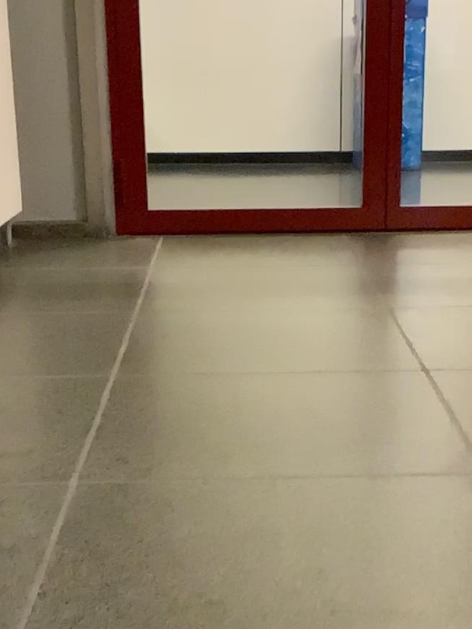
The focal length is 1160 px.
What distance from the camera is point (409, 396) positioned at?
247cm

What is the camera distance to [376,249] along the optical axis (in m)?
4.25

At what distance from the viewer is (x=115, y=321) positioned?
125 inches

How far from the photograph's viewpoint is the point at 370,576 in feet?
5.35

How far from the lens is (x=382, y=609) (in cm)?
154

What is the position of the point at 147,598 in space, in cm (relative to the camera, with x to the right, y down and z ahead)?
(-12, 39, 158)

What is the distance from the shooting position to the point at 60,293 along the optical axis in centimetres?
353

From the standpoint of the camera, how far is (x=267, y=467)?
2058 millimetres

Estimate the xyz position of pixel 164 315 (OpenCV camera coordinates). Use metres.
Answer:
(-0.20, 0.00, 3.24)

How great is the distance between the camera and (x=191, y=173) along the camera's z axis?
190 inches

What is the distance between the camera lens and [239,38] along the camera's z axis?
15.3 ft
